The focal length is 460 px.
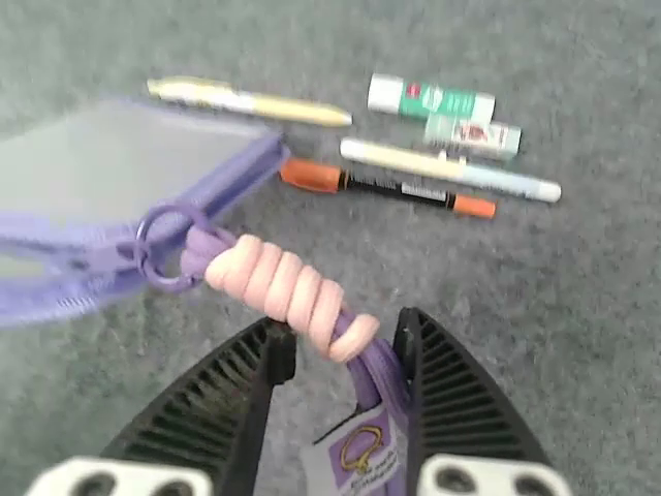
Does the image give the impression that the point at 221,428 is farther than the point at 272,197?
No

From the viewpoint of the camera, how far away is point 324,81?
325 millimetres

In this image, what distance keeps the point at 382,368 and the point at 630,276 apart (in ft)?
0.724

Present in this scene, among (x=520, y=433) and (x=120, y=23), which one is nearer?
(x=520, y=433)

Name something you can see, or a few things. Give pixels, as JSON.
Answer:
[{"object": "pink pull cord", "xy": [278, 285]}]

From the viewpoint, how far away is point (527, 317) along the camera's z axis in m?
0.272

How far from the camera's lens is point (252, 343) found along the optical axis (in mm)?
115

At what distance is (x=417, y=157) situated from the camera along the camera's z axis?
29.8 centimetres

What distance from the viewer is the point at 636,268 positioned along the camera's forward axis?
27.4cm

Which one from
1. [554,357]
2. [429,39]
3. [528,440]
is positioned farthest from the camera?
[429,39]

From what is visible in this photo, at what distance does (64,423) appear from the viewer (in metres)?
0.280

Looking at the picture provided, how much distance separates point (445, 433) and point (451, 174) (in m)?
0.230

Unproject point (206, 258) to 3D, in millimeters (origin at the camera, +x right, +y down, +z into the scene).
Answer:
(-37, 3, 128)

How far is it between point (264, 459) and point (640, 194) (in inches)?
10.75

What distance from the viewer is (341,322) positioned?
0.404ft

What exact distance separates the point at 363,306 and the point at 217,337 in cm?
9.1

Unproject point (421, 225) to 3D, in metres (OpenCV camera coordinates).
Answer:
(0.052, -0.014, 0.292)

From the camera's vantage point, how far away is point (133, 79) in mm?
339
